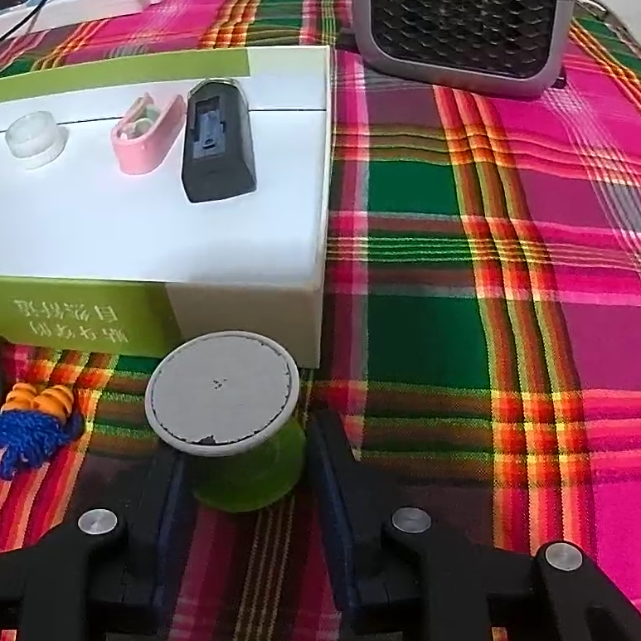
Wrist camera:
1. Is the white lid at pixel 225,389 over 0.017 m wide? Reply YES or NO.
YES
2. quick depth q: does the white lid need to go farther from the cam or closer to the cam to get to the pink holder at pixel 147,130?
Farther
3. To be horizontally centred in the wrist-camera photo, does the pink holder at pixel 147,130 need to move right or left?
Right
4. To get the pink holder at pixel 147,130 onto the white lid, is the required image direction down or up?
Down
